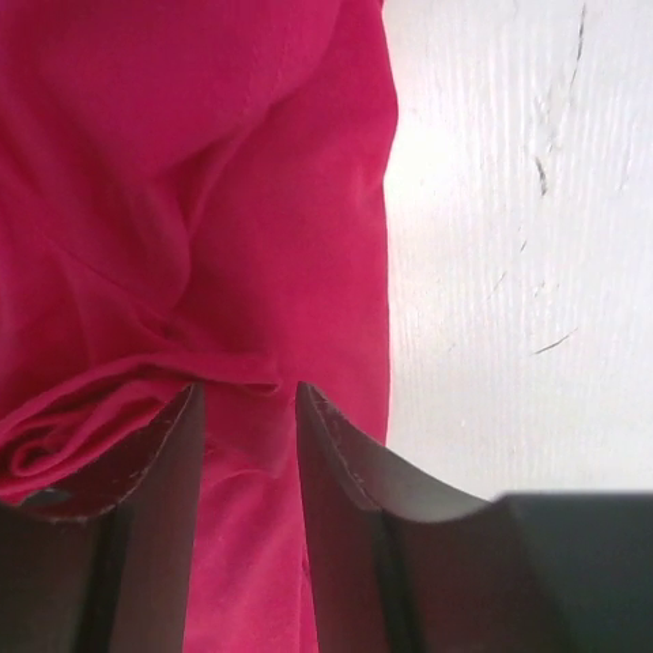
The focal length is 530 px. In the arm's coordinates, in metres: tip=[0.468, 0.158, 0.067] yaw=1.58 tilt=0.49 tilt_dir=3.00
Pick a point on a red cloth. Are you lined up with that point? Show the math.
Red cloth: at (90, 207)
Spot straight below the gripper: (244, 359)
Gap right in the image ≈ -0.043 m
Gap up in the image ≈ 0.046 m
Image right, in the arm's axes = (cos(yaw), sin(yaw)) = (cos(1.58), sin(1.58)) = (-0.009, 1.000)
Image up, in the arm's axes = (-sin(yaw), cos(yaw)) = (-1.000, -0.009)
Move = gap right × image right + gap up × image up = -0.043 × (-0.009, 1.000) + 0.046 × (-1.000, -0.009) = (-0.046, -0.043) m
Target = tip + move = (0.468, 0.158) + (-0.046, -0.043) = (0.422, 0.115) m
Length of the move = √((-0.046)² + (-0.043)²) = 0.063 m
Lined up (within 0.02 m)? 0.063 ≥ 0.02, so no
